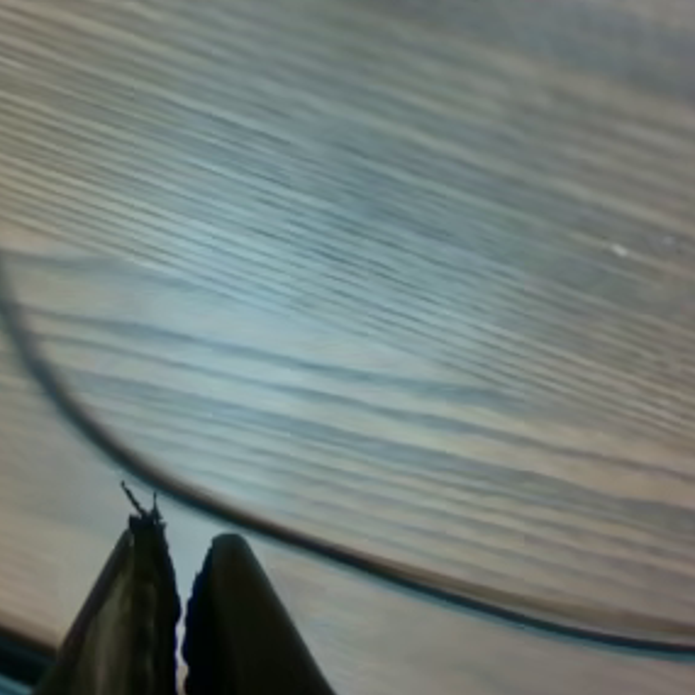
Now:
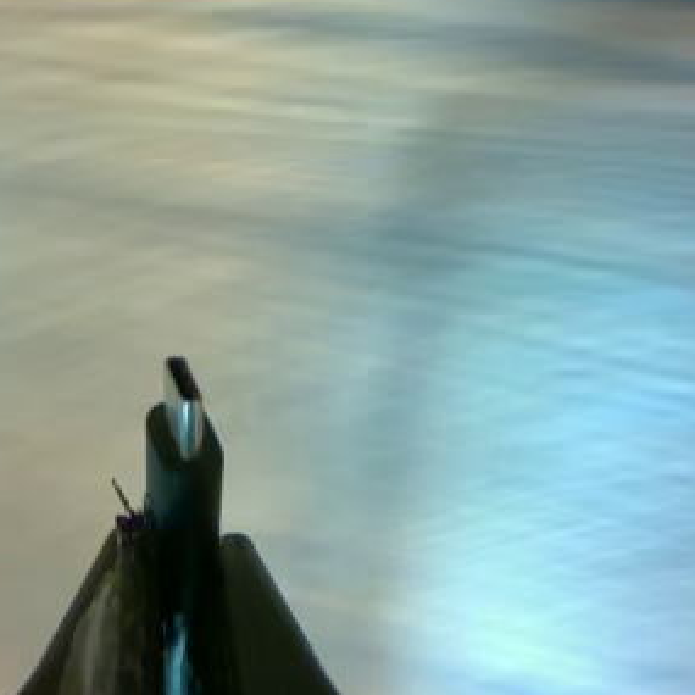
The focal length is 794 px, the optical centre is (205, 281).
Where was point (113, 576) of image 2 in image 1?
on the gripper
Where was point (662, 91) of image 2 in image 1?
out of view
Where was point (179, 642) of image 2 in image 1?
on the gripper
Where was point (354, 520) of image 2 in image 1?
[528, 368]
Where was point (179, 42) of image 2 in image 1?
out of view
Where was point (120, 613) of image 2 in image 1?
on the gripper
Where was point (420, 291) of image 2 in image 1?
out of view
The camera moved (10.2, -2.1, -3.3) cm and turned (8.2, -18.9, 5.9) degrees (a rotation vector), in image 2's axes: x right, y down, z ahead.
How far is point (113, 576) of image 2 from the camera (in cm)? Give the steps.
Match in image 1: it moves with the camera, so can't triangulate
Depth by eye ≈ 7.9 cm
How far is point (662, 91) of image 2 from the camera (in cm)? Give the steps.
Match in image 1: out of view, so can't triangulate
Depth by eye ≈ 11.0 cm
